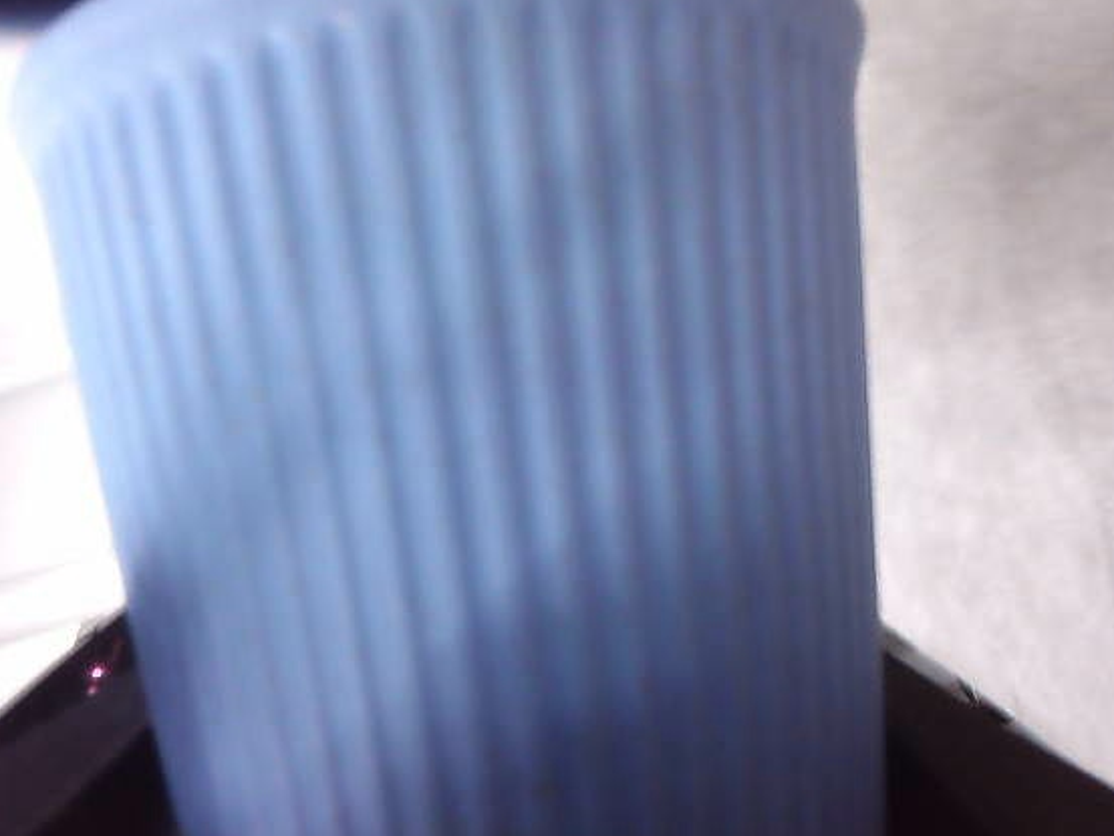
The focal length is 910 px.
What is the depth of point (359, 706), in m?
0.063
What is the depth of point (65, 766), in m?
0.080
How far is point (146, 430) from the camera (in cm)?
6.6
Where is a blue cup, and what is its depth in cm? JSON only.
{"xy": [452, 222], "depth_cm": 5.8}
